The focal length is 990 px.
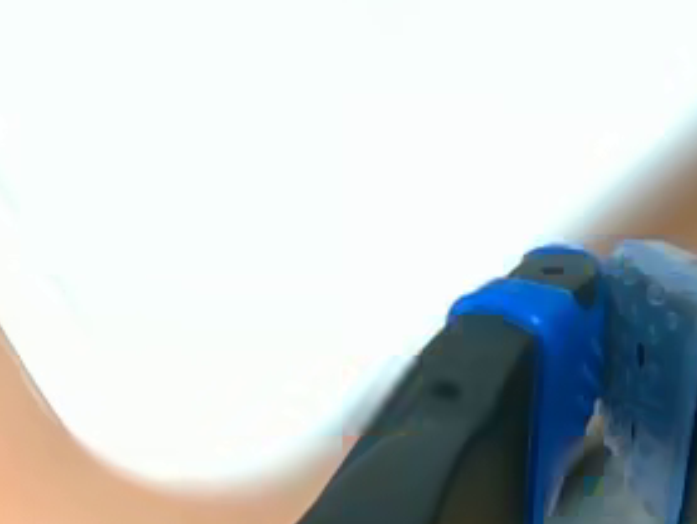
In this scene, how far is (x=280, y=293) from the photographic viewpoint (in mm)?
283

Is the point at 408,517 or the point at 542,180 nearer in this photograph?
the point at 408,517

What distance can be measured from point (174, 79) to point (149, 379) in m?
0.09

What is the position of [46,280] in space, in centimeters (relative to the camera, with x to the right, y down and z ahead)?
(-8.6, 0.5, 30.4)

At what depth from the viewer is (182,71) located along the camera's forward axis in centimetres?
31.0

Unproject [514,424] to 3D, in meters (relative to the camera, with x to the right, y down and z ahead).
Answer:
(0.017, 0.016, 0.098)

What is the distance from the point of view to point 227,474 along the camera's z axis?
27.5 centimetres

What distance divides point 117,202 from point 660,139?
159 millimetres

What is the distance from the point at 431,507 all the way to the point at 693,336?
0.133 feet

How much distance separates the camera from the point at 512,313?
106 millimetres

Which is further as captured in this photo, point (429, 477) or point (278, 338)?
point (278, 338)

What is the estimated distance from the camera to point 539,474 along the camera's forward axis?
0.11 metres

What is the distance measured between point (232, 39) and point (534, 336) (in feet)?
0.74

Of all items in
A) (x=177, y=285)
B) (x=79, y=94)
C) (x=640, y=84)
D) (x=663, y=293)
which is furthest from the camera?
(x=79, y=94)

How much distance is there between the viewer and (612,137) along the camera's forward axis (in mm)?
265

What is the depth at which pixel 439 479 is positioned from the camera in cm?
7.9

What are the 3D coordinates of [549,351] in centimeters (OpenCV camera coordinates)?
(2.2, 1.0, 10.7)

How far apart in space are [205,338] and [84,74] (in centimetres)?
9.6

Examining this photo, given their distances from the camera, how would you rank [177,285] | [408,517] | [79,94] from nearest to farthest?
[408,517] < [177,285] < [79,94]

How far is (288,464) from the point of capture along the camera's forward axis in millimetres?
273

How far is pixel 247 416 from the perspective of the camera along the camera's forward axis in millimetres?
276

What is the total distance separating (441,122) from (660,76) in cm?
6.3
